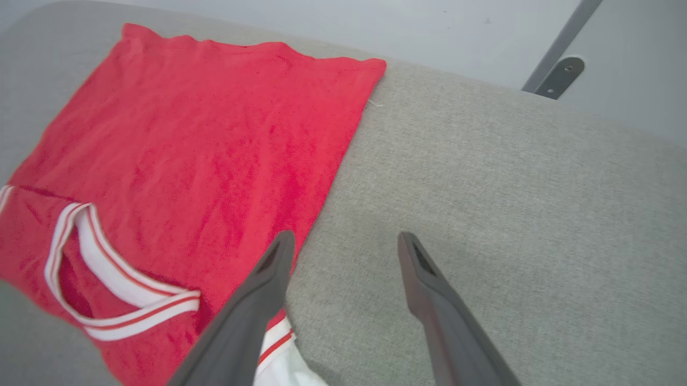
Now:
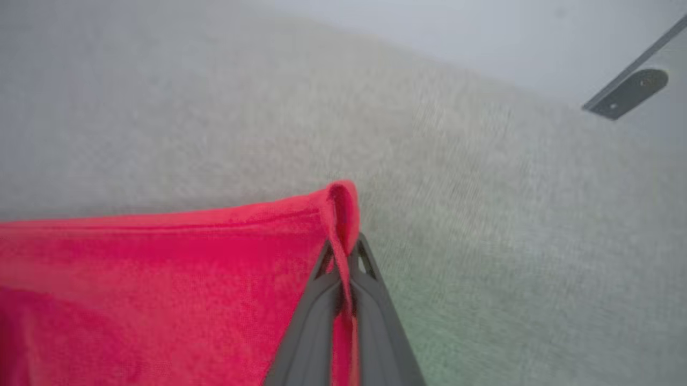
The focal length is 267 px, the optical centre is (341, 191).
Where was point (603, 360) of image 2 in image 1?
[536, 234]
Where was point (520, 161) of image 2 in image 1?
[479, 111]
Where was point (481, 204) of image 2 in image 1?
[450, 139]
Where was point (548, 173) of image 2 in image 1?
[500, 119]
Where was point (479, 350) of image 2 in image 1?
[447, 224]
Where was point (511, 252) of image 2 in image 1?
[470, 167]
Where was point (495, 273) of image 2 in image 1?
[458, 179]
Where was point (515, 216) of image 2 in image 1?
[474, 146]
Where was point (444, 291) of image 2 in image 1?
[423, 190]
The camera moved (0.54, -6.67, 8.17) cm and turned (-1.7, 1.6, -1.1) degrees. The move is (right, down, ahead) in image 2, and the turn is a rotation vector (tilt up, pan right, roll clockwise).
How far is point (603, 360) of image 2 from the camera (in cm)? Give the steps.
In image 1: (536, 234)
Lens distortion: too large to triangulate
Depth by eye ≈ 14.7 cm
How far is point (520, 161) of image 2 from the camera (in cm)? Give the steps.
In image 1: (479, 111)
Lens distortion: small
Corrected for the turn = (479, 111) rotated by (1.7, -1.6, 1.1) degrees = (472, 106)
Disparity in y = 106 - 161 = -55 px
Pixels from centre = 106 - 191 = -85 px
Depth = (focal length * move down - pixels from centre * move ahead) / disparity = (267 * (-6.67) - (-85) * 8.17) / (-55) = (-1780.89 - (-694.45)) / (-55) = -1086.44 / (-55) = 19.8 cm
